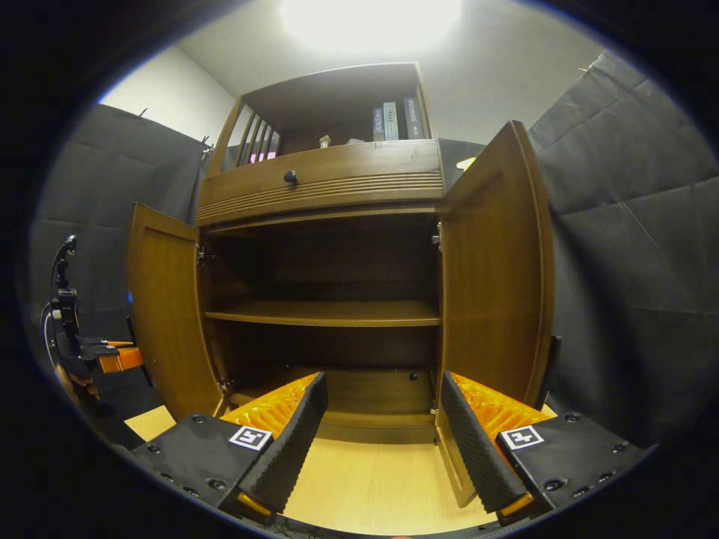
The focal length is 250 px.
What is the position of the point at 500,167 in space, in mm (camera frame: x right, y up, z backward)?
(107, 92, -148)

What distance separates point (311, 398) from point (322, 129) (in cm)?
98.1

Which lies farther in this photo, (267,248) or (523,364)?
(267,248)

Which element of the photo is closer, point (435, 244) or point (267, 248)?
point (435, 244)

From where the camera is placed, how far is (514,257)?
0.14 m

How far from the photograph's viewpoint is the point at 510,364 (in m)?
0.14

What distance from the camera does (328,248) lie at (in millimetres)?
752

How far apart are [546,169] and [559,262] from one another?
51.1 centimetres

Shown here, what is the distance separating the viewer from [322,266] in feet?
2.49

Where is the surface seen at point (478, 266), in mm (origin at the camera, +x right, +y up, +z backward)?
(121, 4, -224)

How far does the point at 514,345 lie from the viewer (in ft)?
0.46

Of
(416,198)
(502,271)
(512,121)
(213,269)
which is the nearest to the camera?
(512,121)

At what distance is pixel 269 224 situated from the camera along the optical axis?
45.0 cm

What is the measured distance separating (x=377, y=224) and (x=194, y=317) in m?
0.49

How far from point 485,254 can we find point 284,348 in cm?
80.0

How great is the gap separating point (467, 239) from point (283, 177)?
0.38 metres

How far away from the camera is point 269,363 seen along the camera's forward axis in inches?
28.48

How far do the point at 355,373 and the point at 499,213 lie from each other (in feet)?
2.33

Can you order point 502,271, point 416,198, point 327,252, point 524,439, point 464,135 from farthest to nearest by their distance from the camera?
point 464,135
point 327,252
point 416,198
point 502,271
point 524,439

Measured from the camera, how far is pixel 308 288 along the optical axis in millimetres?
770

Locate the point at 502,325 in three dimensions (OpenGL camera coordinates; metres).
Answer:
(0.115, -0.051, -0.164)

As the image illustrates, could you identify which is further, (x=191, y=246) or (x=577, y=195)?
(x=577, y=195)

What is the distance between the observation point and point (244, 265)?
65.4 cm
